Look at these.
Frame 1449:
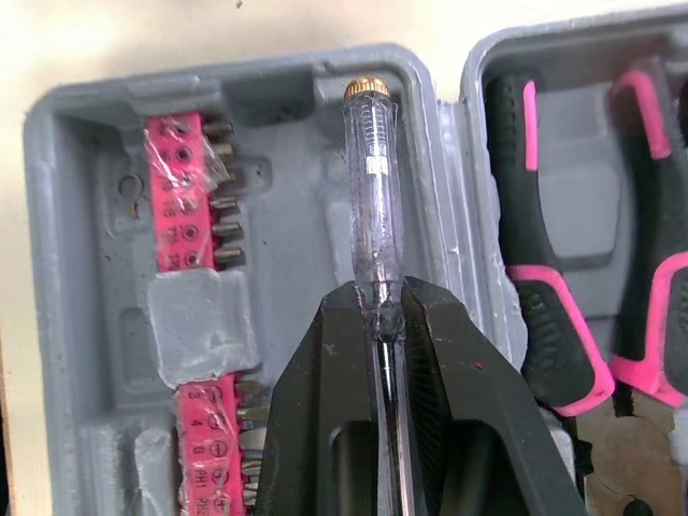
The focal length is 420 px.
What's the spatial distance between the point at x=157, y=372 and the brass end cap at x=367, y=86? approximately 10.5cm
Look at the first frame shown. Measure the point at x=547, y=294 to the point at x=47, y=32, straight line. approximately 18.4cm
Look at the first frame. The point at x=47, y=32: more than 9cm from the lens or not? yes
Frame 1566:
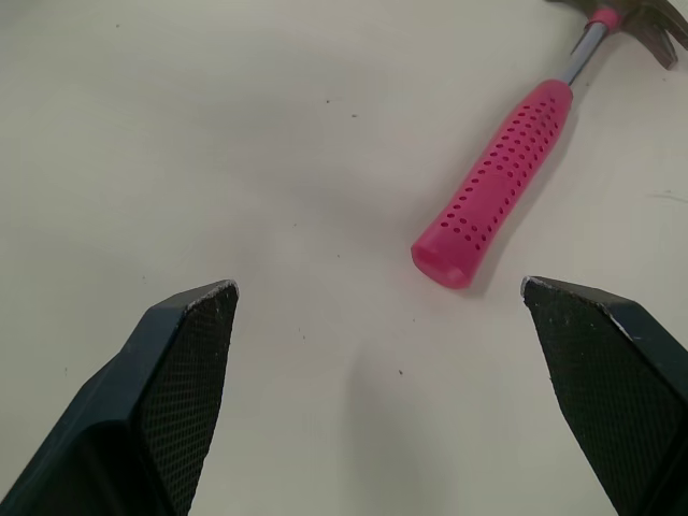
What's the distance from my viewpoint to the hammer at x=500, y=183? approximately 14.9cm
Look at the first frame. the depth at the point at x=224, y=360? approximately 12.1cm
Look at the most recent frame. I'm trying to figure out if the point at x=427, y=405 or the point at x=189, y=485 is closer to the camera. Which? the point at x=189, y=485
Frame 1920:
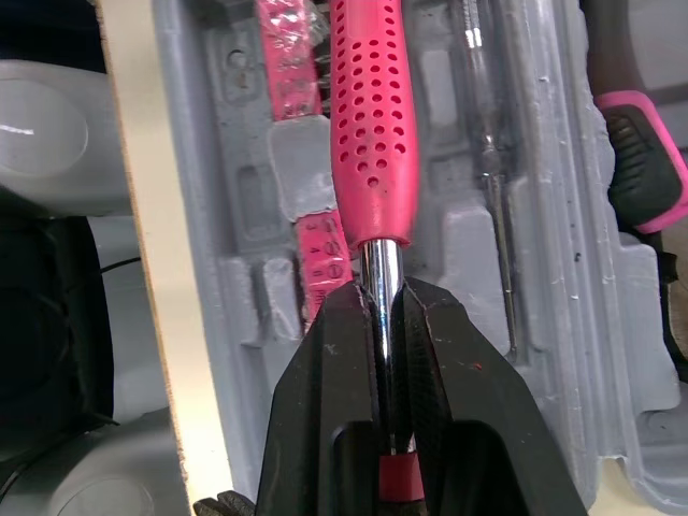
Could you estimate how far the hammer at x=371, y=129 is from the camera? approximately 9.8cm
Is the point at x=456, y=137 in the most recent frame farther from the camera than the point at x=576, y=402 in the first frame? yes
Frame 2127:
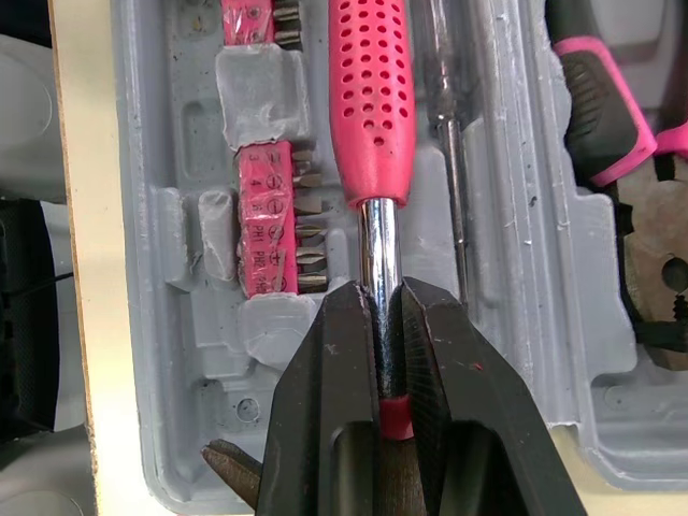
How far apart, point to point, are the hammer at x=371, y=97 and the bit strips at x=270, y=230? approximately 5.0cm
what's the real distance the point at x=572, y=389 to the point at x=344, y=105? approximately 9.9cm
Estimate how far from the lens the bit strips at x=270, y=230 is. approximately 12.9cm
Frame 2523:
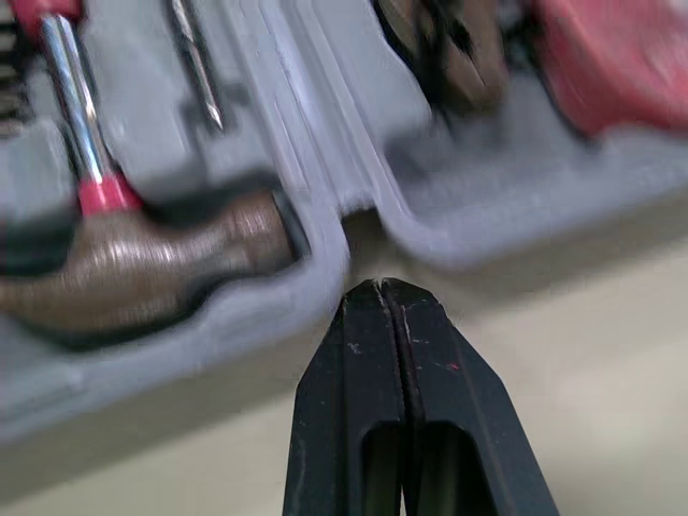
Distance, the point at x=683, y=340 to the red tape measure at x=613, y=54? approximately 6.4cm
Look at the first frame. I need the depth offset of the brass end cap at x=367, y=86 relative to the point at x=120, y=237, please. approximately -2.3cm
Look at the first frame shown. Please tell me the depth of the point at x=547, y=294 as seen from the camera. approximately 11.7cm
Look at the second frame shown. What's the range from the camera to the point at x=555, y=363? approximately 8.8cm
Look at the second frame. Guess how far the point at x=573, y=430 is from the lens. approximately 8.1cm
